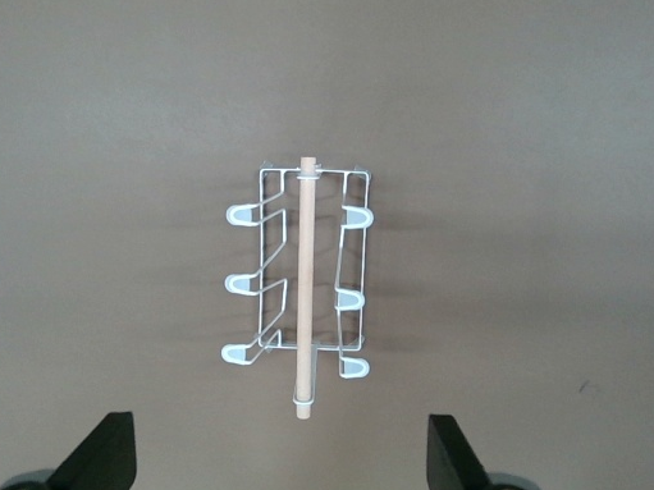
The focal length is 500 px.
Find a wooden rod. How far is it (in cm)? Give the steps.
Pixel: (303, 385)
Edges: (303, 419), (306, 158)
Span in the image = sqrt((306 - 303)^2 + (419 - 158)^2) = 261 px
Real span ≈ 24.9 cm
Distance from the camera = focal length * real span / span in the image = 500 * 24.9 / 261 = 47.7 cm
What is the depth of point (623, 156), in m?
0.594
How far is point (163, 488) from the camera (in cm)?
70.4
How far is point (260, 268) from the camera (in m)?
0.634
